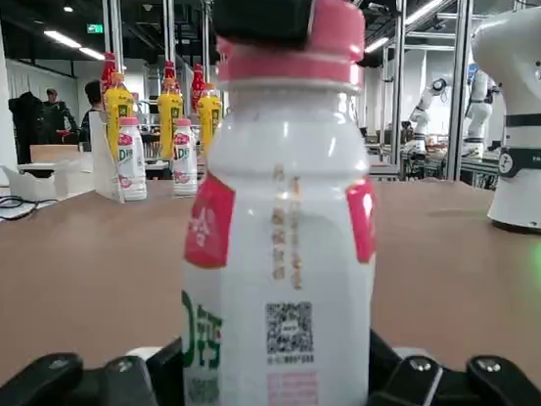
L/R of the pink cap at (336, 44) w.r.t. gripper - Right
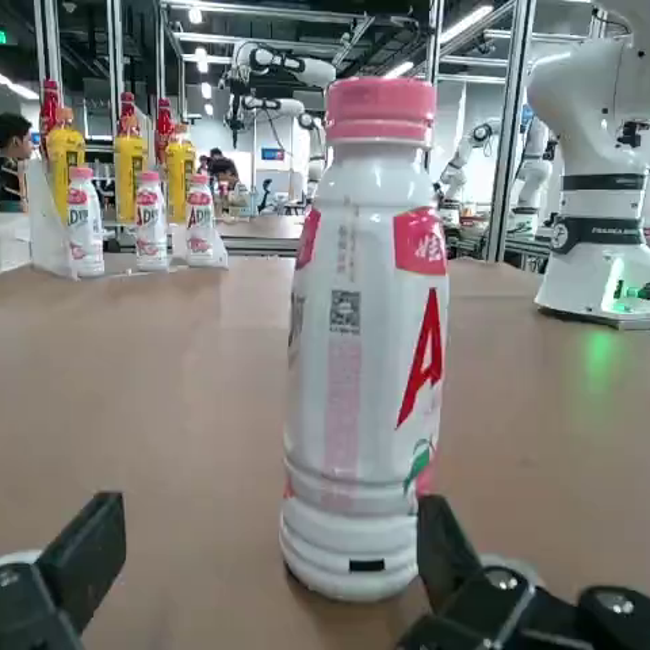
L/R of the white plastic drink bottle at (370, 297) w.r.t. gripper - Right
